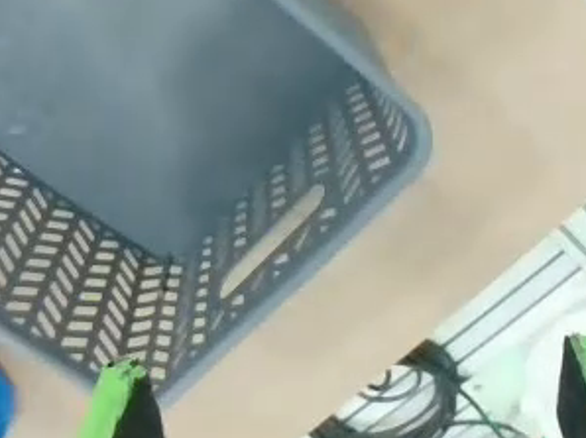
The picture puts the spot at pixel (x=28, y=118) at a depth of 40.9 cm.
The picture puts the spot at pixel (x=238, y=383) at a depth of 52.5 cm.
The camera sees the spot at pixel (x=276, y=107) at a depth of 40.5 cm.
